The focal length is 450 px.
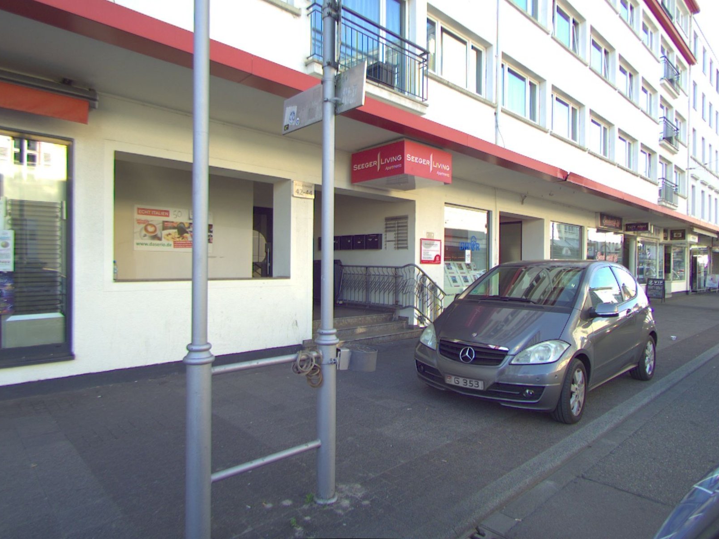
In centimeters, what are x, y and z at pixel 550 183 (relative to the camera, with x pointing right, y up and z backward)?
(472, 204, -1113)

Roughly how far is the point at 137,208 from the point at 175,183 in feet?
2.53

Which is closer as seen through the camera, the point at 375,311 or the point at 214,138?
the point at 214,138

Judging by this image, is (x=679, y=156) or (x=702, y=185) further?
(x=702, y=185)

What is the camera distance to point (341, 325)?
26.7ft

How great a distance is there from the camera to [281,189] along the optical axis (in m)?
7.15

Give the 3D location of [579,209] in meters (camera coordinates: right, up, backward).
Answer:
(7.20, 1.91, -14.79)

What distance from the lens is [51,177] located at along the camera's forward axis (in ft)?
16.2

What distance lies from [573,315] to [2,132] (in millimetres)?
6105

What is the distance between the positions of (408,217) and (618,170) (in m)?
12.3

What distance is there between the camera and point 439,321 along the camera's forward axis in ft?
17.1

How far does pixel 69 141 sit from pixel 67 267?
136 cm

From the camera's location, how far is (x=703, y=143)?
27967mm

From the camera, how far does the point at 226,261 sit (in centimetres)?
834

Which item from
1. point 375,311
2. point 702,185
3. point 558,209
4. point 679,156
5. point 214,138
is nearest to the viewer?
point 214,138

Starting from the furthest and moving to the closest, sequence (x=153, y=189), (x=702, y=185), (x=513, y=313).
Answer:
1. (x=702, y=185)
2. (x=153, y=189)
3. (x=513, y=313)

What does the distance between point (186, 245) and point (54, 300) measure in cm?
300

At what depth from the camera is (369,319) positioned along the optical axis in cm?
885

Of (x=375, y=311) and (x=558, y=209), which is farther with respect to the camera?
(x=558, y=209)

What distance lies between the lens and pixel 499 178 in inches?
408

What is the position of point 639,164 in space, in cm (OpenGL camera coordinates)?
(1197, 432, -1936)

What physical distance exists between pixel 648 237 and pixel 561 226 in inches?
278

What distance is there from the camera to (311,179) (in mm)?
7199
